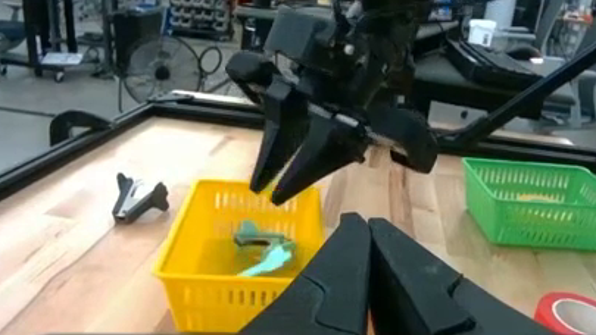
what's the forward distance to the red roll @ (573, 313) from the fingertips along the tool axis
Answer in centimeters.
21.2 cm.
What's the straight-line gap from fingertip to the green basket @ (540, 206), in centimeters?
42.9 cm.
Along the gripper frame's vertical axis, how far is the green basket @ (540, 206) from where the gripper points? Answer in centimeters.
15.9 cm down.
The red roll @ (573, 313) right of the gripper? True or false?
True.
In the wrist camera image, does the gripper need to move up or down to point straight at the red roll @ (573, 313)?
Down.
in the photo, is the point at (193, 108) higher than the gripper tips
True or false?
True.
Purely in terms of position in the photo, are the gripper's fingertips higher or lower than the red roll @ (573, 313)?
Higher.
